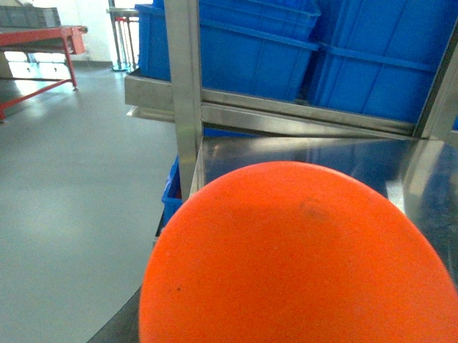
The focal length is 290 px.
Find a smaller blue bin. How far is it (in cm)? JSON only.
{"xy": [352, 81], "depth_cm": 74.4}
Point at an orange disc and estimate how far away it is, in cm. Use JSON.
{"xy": [287, 251], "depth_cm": 6.9}
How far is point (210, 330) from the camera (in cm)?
6.6
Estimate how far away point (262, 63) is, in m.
0.769
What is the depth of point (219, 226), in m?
0.071
